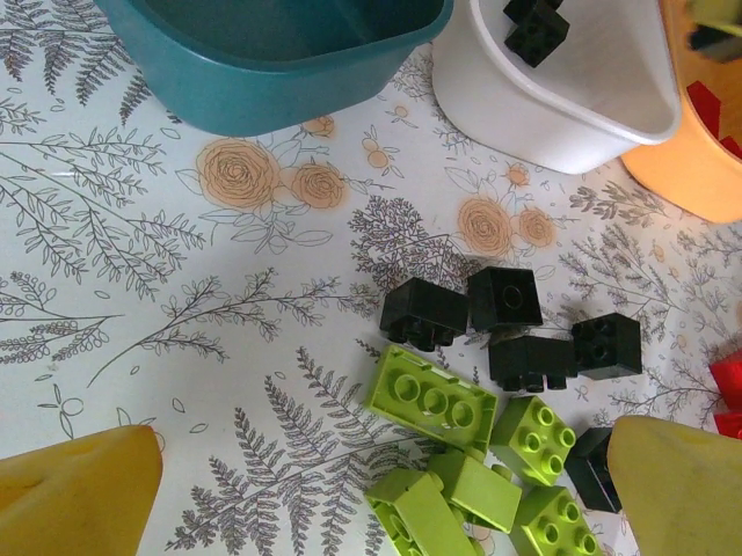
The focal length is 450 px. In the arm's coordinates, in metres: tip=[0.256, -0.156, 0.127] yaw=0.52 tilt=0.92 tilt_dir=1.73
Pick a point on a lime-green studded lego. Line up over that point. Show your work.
Lime-green studded lego: at (531, 439)
Where the gripper would land: (270, 454)
Error right in the picture ~ 0.122 m
Error up in the picture ~ 0.005 m
Picture right, in the arm's axes = (cos(yaw), sin(yaw)) = (cos(0.52), sin(0.52)) = (0.868, 0.497)
Picture up, in the arm's axes = (-sin(yaw), cos(yaw)) = (-0.497, 0.868)
Move = error right * picture right + error up * picture up = 0.122 * (0.868, 0.497) + 0.005 * (-0.497, 0.868) = (0.103, 0.065) m
New position = tip + move = (0.256, -0.156) + (0.103, 0.065) = (0.359, -0.091) m
Distance to move = sqrt(0.103**2 + 0.065**2) = 0.122 m
Lined up already (within 0.02 m)? 0.122 >= 0.02, so no
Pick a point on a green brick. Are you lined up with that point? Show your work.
Green brick: at (482, 491)
Where the gripper would land: (270, 454)
Error right in the picture ~ 0.083 m
Error up in the picture ~ -0.016 m
Picture right, in the arm's axes = (cos(yaw), sin(yaw)) = (cos(0.52), sin(0.52)) = (0.868, 0.497)
Picture up, in the arm's axes = (-sin(yaw), cos(yaw)) = (-0.497, 0.868)
Move = error right * picture right + error up * picture up = 0.083 * (0.868, 0.497) + (-0.016) * (-0.497, 0.868) = (0.080, 0.027) m
New position = tip + move = (0.256, -0.156) + (0.080, 0.027) = (0.336, -0.129) m
Distance to move = sqrt(0.080**2 + 0.027**2) = 0.084 m
Lined up (within 0.02 m)? 0.084 >= 0.02, so no
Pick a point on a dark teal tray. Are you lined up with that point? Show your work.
Dark teal tray: at (238, 66)
Where the gripper would land: (270, 454)
Error right in the picture ~ -0.037 m
Error up in the picture ~ 0.131 m
Picture right, in the arm's axes = (cos(yaw), sin(yaw)) = (cos(0.52), sin(0.52)) = (0.868, 0.497)
Picture up, in the arm's axes = (-sin(yaw), cos(yaw)) = (-0.497, 0.868)
Move = error right * picture right + error up * picture up = -0.037 * (0.868, 0.497) + 0.131 * (-0.497, 0.868) = (-0.097, 0.095) m
New position = tip + move = (0.256, -0.156) + (-0.097, 0.095) = (0.159, -0.061) m
Distance to move = sqrt((-0.097)**2 + 0.095**2) = 0.136 m
Lined up (within 0.02 m)? 0.136 >= 0.02, so no
